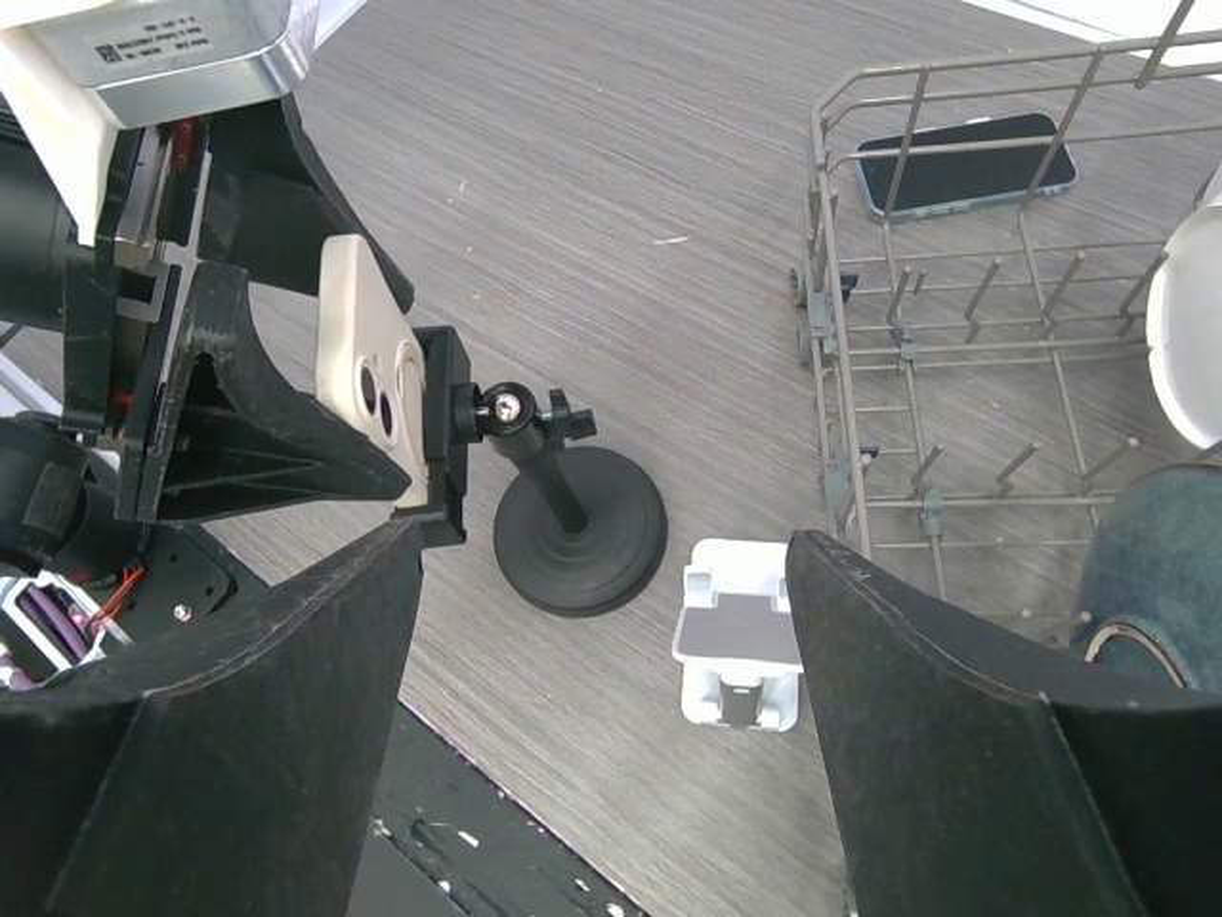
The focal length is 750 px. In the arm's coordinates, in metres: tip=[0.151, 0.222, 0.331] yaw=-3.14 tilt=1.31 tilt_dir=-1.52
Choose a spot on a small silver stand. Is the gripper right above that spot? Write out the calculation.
Small silver stand: pixel (737, 658)
Where the gripper would land: (694, 712)
Gap right in the image ~ 0.026 m
Gap up in the image ~ 0.011 m
Image right, in the arm's axes = (cos(yaw), sin(yaw)) = (cos(-3.14), sin(-3.14)) = (-1.000, -0.002)
Image up, in the arm's axes = (-sin(yaw), cos(yaw)) = (0.002, -1.000)
Move = gap right * image right + gap up * image up = 0.026 * (-1.000, -0.002) + 0.011 * (0.002, -1.000) = (-0.026, -0.011) m
New position = tip + move = (0.151, 0.222) + (-0.026, -0.011) = (0.125, 0.211) m
Distance to move = sqrt((-0.026)**2 + (-0.011)**2) = 0.028 m
Lined up (within 0.02 m)? 0.028 >= 0.02, so no
